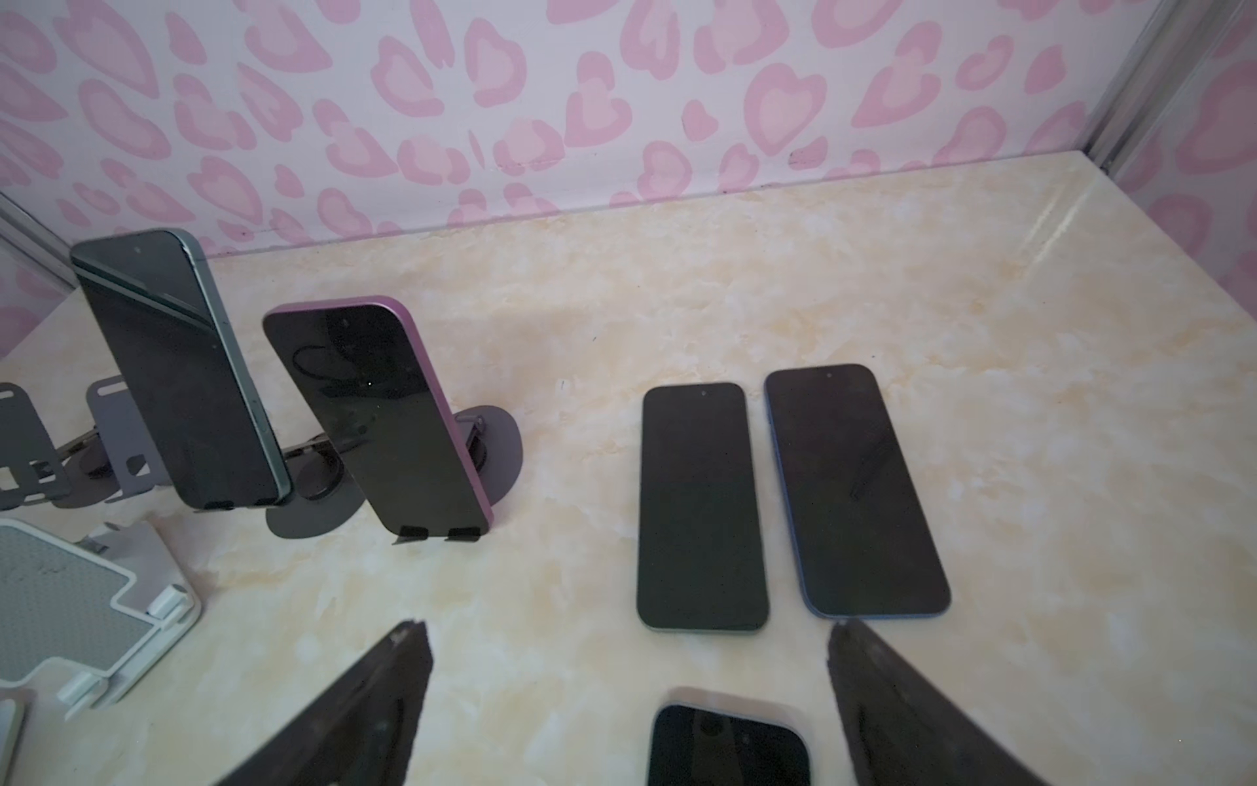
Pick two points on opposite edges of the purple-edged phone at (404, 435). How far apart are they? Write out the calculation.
Real size ≈ 15.2 cm
Endpoints: (323, 300), (468, 540)
Size in pixels = sqrt((468 - 323)^2 + (540 - 300)^2) = 280 px
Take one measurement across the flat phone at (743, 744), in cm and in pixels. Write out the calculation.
Real size ≈ 6.9 cm
Endpoints: (650, 744), (804, 744)
Size in pixels = 804 - 650 = 154 px
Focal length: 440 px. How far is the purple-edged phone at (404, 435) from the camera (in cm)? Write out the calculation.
Depth = focal length * real size / size in pixels = 440 * 15.2 / 280 = 23.9 cm
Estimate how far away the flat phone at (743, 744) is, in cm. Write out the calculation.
Depth = focal length * real size / size in pixels = 440 * 6.9 / 154 = 19.7 cm
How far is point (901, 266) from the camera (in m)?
0.36
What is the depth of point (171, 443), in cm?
25.4
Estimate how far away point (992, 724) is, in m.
0.20
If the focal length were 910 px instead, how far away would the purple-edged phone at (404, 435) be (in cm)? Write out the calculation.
Depth = focal length * real size / size in pixels = 910 * 15.2 / 280 = 49.4 cm
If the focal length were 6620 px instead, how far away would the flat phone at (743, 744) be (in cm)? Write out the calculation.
Depth = focal length * real size / size in pixels = 6620 * 6.9 / 154 = 296.6 cm
